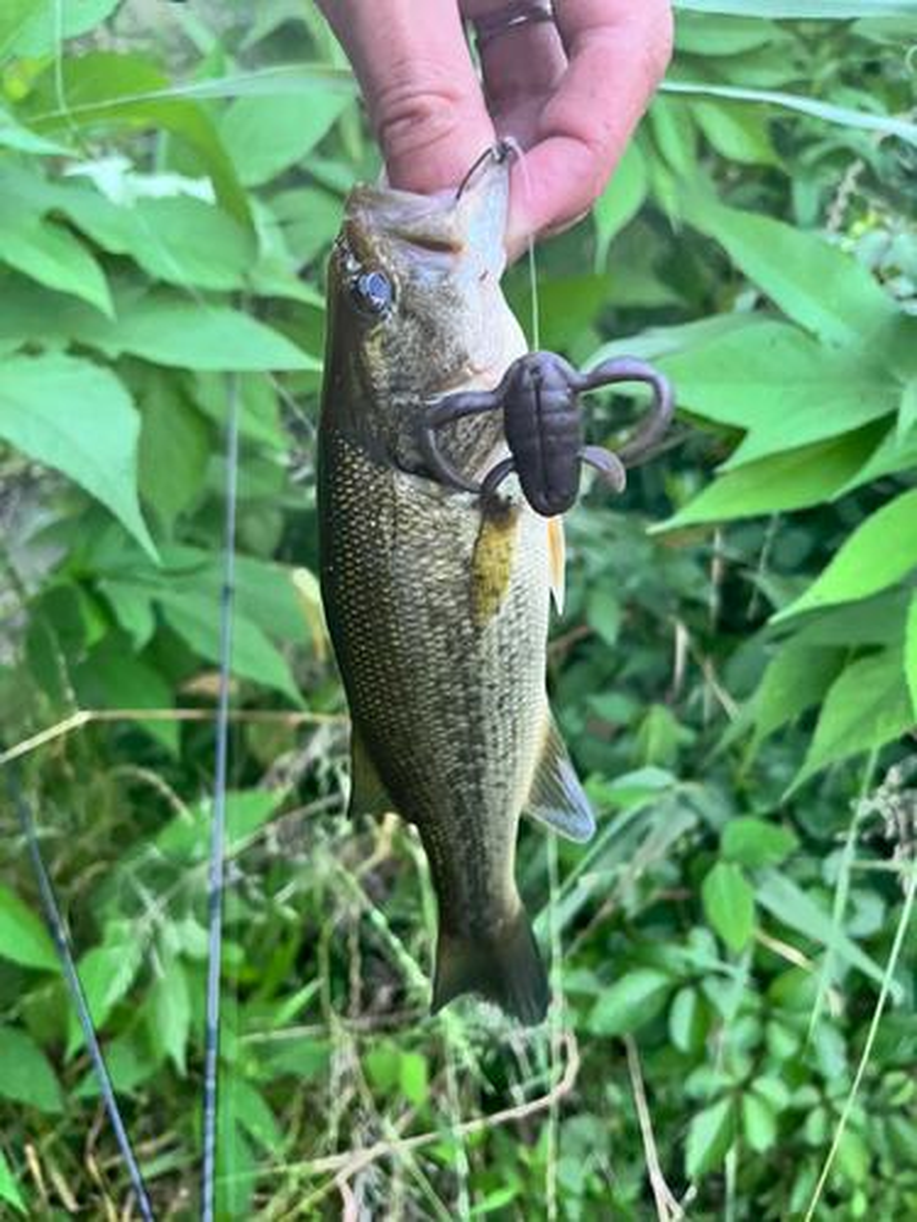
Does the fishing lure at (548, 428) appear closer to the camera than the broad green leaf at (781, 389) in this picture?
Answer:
yes
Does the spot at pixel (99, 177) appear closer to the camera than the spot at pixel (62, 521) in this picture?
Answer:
yes
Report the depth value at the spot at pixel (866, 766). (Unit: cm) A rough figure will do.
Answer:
approximately 53cm
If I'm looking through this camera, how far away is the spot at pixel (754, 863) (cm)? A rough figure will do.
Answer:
approximately 53cm
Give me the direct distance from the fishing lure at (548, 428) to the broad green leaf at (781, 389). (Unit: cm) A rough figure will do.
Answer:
approximately 24cm
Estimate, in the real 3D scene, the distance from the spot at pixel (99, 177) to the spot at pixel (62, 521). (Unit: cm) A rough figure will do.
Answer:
approximately 16cm
